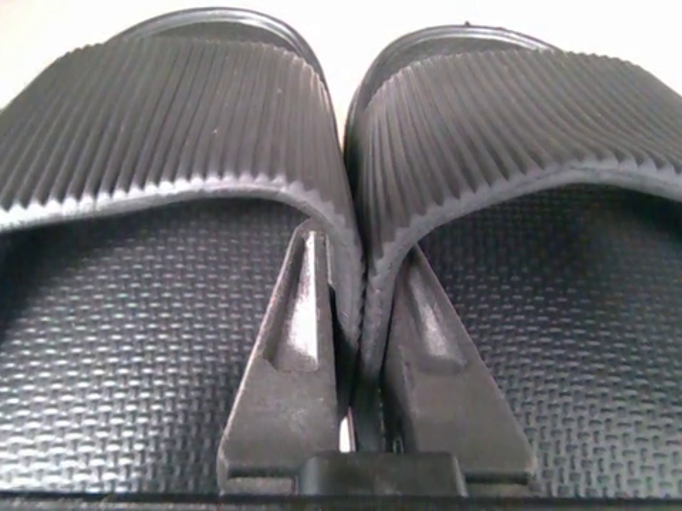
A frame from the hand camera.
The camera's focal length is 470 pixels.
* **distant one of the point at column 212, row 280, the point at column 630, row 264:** The point at column 630, row 264
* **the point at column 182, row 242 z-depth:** 158 mm
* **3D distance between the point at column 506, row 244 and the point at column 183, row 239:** 119 mm
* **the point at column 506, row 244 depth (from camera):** 180 mm
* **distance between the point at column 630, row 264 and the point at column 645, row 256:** 7 mm
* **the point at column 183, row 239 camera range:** 158 mm
